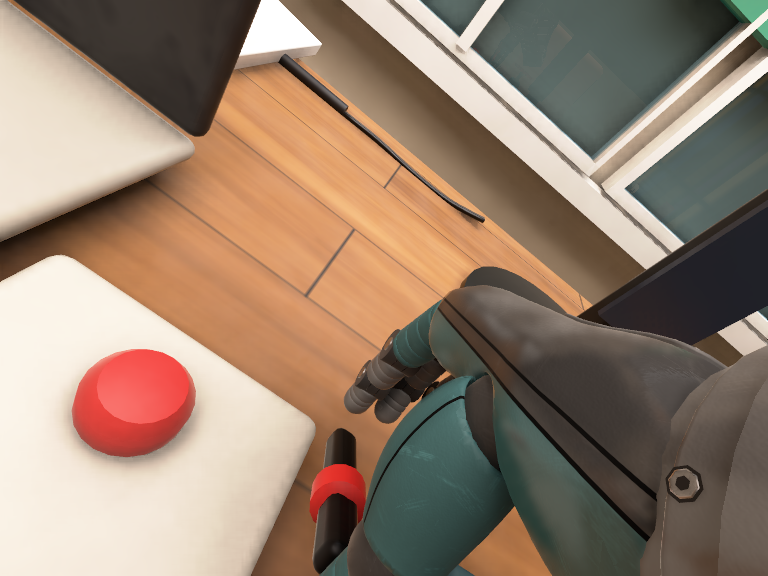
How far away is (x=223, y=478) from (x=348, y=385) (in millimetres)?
116

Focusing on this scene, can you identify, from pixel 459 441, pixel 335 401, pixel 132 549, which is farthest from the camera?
pixel 335 401

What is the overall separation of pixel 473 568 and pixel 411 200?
39.5 cm

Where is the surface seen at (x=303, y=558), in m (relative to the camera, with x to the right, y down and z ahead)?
(-0.038, 0.128, 0.192)

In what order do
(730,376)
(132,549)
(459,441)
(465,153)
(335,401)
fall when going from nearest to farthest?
(730,376) < (459,441) < (132,549) < (335,401) < (465,153)

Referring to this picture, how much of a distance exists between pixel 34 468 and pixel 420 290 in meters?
0.31

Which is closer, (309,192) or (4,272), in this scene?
(4,272)

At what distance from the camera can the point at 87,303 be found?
0.579 ft

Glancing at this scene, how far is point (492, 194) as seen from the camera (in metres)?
1.20

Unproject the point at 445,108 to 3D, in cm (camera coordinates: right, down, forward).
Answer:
(16.6, -48.6, 110.1)

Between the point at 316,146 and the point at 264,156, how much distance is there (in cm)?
9.0

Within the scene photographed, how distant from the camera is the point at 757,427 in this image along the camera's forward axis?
0.132 feet

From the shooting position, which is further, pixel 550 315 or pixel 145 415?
pixel 145 415

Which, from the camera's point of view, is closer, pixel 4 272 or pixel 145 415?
pixel 145 415

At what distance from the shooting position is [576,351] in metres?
0.07

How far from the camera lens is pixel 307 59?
3.674 ft

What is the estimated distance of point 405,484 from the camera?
8.7cm

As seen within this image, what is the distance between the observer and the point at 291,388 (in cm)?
24.6

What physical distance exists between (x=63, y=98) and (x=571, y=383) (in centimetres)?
29.8

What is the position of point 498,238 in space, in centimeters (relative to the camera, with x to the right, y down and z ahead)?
(17.6, -7.6, 62.5)

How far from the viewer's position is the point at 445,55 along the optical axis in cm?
94.3

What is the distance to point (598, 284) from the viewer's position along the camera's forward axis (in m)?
1.26

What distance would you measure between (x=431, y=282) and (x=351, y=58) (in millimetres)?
916
